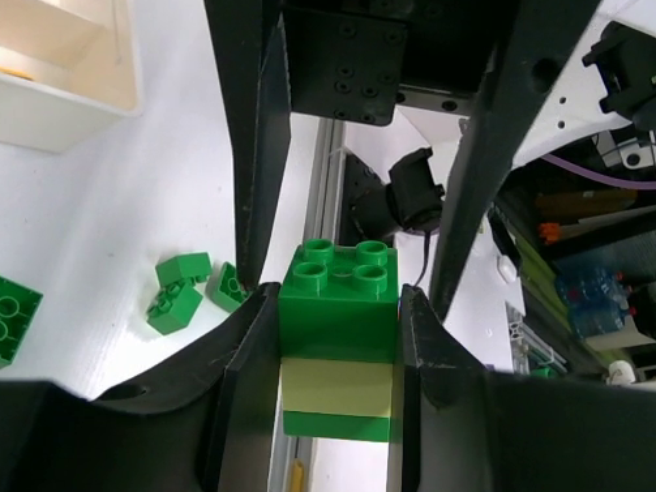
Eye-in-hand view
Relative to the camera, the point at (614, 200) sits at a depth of 399 cm.
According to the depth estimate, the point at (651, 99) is 40 cm from the camera.
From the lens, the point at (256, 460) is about 10 cm away.
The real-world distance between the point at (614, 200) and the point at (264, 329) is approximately 453 cm.
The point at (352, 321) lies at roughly 14 cm from the camera.
